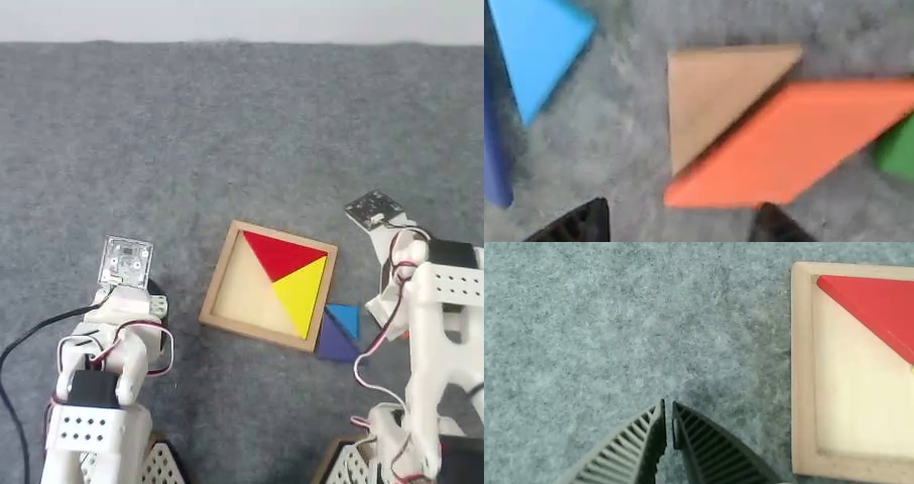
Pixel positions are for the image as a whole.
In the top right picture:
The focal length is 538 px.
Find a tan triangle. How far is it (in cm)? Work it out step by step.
Location: (717, 92)
Endpoints: (680, 49), (741, 116)
Size in the image = √((741 − 680)² + (116 − 49)²) = 91 px
Actual size ≈ 2.5 cm
Depth = focal length × actual size ÷ size in the image = 538 × 2.5 ÷ 91 = 14.8 cm
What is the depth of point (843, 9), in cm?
14.0
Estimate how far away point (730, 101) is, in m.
0.144
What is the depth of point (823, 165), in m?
0.149
